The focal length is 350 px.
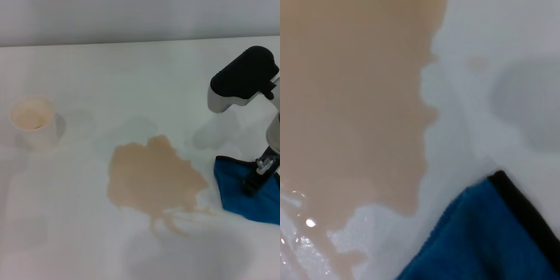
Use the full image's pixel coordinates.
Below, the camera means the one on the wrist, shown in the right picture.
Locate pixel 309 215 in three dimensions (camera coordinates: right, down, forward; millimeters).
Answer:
(-59, 40, 187)

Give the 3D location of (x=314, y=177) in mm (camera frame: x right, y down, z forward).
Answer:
(-56, 20, 187)

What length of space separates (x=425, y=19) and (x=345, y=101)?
61mm

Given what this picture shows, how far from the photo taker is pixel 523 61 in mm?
186

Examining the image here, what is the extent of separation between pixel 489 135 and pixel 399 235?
0.235 ft

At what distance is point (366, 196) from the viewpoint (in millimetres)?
188

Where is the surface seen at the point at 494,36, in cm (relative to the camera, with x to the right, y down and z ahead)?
(3.9, -5.4, 18.7)

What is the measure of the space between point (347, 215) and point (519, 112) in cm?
10.5

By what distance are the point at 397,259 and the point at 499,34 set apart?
5.12 inches

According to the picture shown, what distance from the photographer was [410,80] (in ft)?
0.615

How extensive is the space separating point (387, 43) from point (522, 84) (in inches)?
2.93

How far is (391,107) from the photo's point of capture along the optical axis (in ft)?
0.614

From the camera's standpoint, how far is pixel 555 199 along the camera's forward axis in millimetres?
184

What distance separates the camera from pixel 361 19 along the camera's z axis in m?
0.188

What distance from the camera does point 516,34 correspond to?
0.187 m

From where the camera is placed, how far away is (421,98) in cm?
18.7

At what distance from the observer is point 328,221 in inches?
7.37

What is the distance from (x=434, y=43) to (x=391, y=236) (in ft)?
0.348
